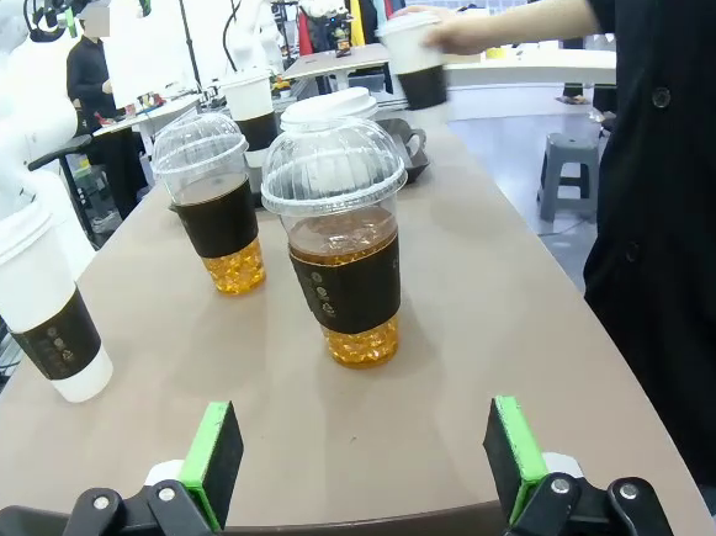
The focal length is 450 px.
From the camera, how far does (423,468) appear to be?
0.824 feet

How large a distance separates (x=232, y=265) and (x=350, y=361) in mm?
170

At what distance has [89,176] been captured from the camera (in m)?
3.115

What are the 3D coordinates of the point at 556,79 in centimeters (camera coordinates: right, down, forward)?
(83.7, -81.2, 165.8)

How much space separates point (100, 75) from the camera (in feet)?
7.522

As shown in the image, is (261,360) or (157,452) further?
(261,360)

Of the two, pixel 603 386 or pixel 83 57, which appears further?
pixel 83 57

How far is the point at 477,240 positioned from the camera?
0.465 meters

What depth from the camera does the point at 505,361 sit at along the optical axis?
0.315 metres

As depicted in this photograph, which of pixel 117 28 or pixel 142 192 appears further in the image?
pixel 142 192

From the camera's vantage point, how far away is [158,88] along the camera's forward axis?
2208mm

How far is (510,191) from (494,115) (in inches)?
75.36

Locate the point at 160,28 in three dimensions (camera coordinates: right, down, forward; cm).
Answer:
(-116.5, -141.5, 219.5)

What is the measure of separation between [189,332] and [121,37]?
2.450m

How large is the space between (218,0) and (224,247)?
2.596 meters

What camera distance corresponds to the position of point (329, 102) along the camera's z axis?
370mm

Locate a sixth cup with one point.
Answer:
(417, 63)

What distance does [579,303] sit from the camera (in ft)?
1.160
